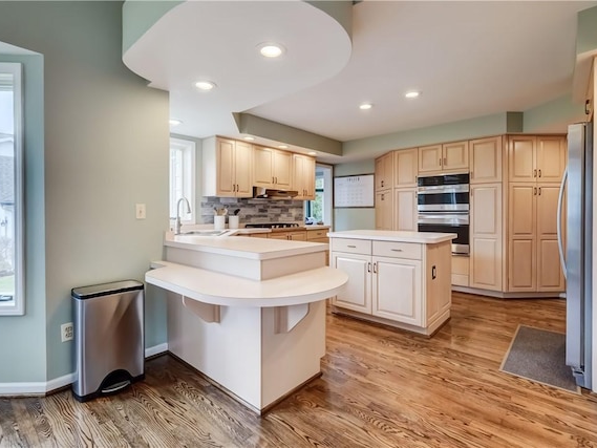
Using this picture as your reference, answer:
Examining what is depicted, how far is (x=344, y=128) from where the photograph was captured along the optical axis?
466 cm

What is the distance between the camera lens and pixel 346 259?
332cm

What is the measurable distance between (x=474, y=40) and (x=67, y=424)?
3471mm

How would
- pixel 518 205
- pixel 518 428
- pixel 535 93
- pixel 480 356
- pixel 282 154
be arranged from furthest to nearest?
pixel 282 154
pixel 518 205
pixel 535 93
pixel 480 356
pixel 518 428

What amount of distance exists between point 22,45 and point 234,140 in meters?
2.59

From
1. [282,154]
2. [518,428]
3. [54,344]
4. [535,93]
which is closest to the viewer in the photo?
[518,428]

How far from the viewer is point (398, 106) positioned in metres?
3.67

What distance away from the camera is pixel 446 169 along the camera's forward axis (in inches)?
177

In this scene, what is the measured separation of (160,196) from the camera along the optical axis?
2.52 m

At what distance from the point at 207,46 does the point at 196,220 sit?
2853 mm

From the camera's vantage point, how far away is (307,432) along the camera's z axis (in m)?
1.62

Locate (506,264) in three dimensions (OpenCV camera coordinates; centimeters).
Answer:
(266, 53, 410)

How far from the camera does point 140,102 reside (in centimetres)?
237

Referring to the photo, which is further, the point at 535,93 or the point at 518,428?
the point at 535,93

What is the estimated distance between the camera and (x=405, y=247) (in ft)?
9.49

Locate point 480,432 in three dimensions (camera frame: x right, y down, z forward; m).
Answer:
(0.93, 1.07, 1.63)

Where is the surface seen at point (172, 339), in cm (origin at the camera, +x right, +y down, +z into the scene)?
(-100, 91, 251)

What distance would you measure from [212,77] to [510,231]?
398 centimetres

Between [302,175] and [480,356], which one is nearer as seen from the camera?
[480,356]

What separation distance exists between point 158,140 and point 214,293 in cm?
150

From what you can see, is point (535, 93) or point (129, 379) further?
point (535, 93)

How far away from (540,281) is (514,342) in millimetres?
1913

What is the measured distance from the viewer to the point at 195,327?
2240 millimetres
